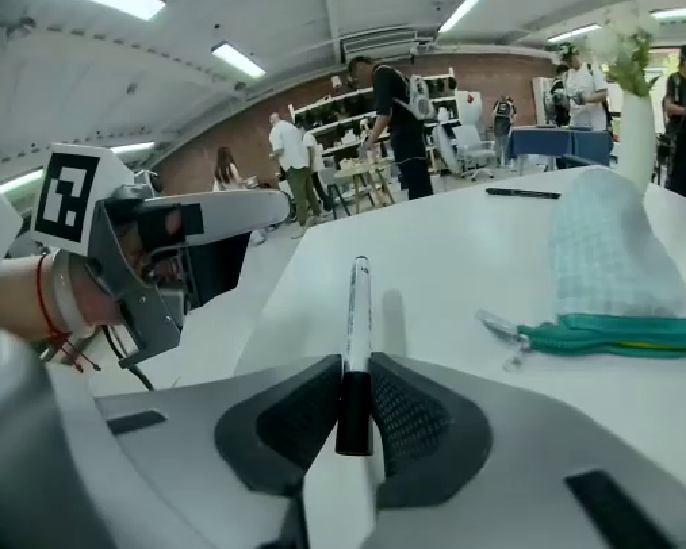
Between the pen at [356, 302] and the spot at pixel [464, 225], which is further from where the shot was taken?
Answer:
spot at pixel [464, 225]
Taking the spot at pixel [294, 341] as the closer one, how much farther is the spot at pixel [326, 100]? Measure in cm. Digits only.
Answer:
260.0
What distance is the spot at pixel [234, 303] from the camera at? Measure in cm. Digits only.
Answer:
193.0
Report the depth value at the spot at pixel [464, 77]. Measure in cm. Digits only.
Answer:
252.5
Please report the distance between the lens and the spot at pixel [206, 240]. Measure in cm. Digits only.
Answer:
11.9
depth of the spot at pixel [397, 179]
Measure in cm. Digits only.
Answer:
335.3
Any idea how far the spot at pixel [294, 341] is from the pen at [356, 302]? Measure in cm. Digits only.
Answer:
8.0
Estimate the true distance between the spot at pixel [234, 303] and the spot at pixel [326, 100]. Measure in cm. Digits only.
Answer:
342.4
